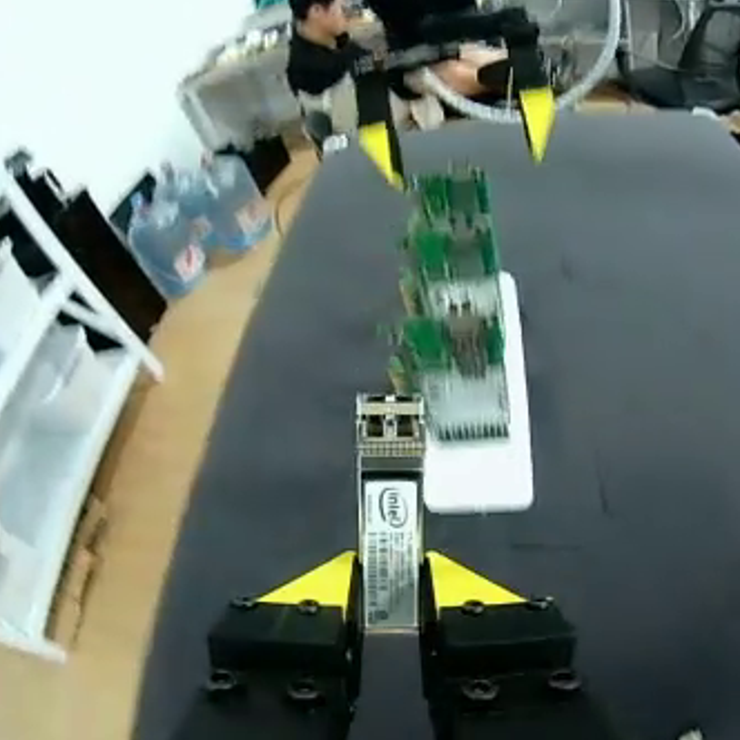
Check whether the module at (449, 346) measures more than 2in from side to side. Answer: Yes
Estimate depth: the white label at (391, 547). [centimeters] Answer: Roughly 10.0cm from the viewpoint.
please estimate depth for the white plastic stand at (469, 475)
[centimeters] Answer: About 33.8cm.
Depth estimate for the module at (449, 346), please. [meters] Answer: 0.250m from the camera.
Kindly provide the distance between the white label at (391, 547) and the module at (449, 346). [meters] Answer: I'd say 0.162m.
